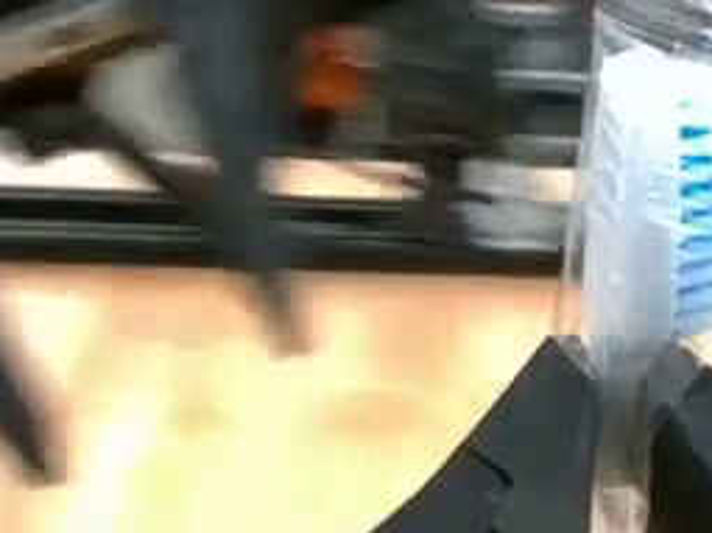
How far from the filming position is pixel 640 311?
0.283ft

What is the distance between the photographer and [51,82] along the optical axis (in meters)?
0.182

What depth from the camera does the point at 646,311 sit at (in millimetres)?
86

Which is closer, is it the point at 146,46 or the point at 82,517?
the point at 146,46

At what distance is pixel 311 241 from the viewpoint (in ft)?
2.002

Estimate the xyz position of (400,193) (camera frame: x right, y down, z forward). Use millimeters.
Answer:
(35, -53, 663)

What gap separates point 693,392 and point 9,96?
144 mm

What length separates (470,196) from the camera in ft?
1.931

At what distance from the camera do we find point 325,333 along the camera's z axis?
0.541m

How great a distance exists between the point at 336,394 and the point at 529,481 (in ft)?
1.393

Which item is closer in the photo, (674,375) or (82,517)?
(674,375)

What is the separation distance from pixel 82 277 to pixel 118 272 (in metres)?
0.021

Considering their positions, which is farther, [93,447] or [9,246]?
[9,246]

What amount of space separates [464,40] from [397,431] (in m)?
0.228

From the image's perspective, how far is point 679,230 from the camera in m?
0.084

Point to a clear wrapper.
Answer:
(696, 168)

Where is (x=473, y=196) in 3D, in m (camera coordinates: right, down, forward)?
(0.079, -0.046, 0.590)

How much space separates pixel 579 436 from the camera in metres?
0.076
